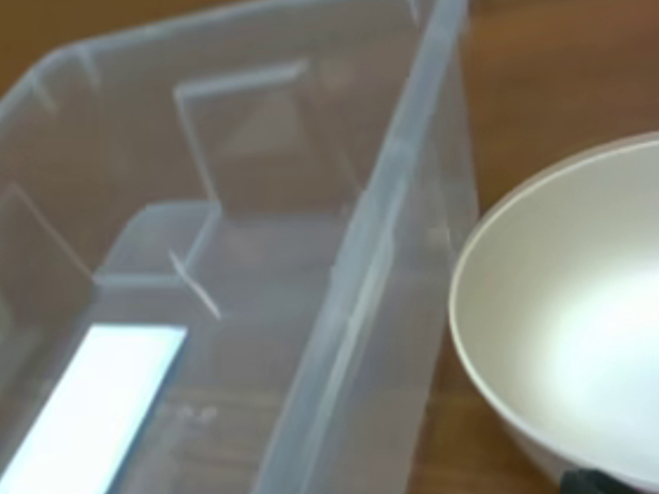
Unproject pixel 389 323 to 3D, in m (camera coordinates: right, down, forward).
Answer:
(0.020, 0.027, 0.284)

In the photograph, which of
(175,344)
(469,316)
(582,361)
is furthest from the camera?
(175,344)

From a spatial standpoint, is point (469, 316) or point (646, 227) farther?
point (646, 227)

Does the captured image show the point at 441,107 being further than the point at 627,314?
No

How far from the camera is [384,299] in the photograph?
0.276 meters

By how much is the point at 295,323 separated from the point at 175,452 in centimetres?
9.3

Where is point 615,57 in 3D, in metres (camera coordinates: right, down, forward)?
(0.174, -0.119, 0.517)

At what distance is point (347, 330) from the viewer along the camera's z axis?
219 millimetres

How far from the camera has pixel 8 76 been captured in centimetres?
78.1

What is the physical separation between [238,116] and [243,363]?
15.8 centimetres

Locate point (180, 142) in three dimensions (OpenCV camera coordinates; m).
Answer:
(-0.100, -0.070, 0.499)

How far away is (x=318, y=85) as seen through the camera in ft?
1.443

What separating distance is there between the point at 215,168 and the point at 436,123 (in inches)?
8.65

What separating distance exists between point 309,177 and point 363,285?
255 millimetres

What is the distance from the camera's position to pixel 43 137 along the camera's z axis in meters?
0.461

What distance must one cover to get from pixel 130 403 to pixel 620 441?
22.6cm

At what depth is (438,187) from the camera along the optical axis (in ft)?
1.129

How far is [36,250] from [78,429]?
0.124m

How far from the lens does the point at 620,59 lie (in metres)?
0.513

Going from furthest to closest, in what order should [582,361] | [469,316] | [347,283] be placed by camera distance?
1. [582,361]
2. [469,316]
3. [347,283]

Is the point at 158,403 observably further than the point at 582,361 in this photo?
Yes

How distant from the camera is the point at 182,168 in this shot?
51.2 centimetres

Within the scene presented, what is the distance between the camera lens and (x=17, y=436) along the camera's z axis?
40.0 centimetres
